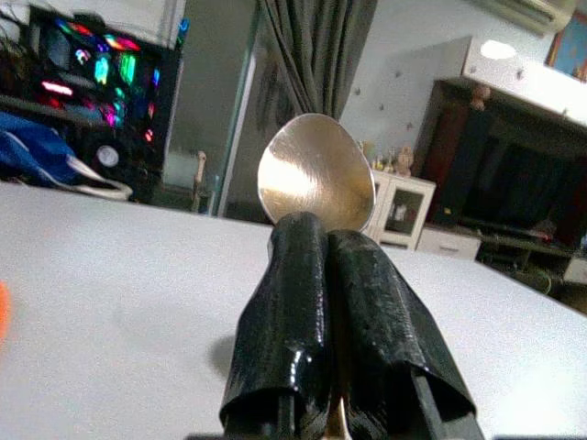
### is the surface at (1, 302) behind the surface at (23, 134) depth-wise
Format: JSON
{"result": false}

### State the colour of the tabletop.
white

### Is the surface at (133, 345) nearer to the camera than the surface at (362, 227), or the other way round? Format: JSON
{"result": "surface at (362, 227)"}

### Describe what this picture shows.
A gripper with shiny black fingers holds a metal spoon over a white table in a room with a curtain, a computer with colourful lights on the left, and a television and cabinets on the right.

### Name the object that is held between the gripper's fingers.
a metal spoon

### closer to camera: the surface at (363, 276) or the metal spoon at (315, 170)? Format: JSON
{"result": "surface at (363, 276)"}

